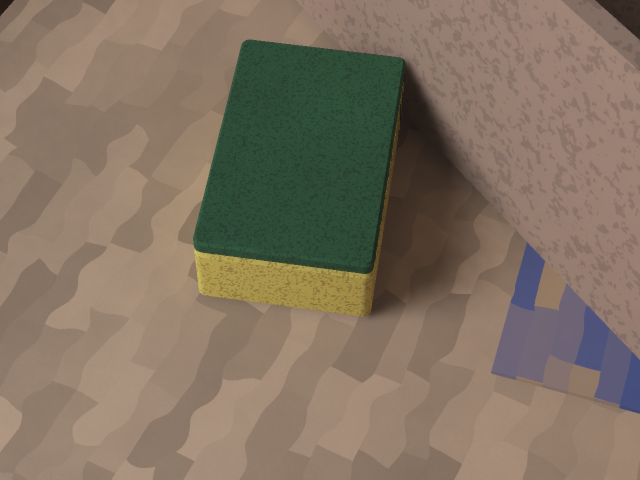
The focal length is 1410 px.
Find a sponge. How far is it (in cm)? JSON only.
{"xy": [301, 178], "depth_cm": 49.9}
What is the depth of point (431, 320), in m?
0.506
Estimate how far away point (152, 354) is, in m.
0.497
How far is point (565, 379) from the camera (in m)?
0.490
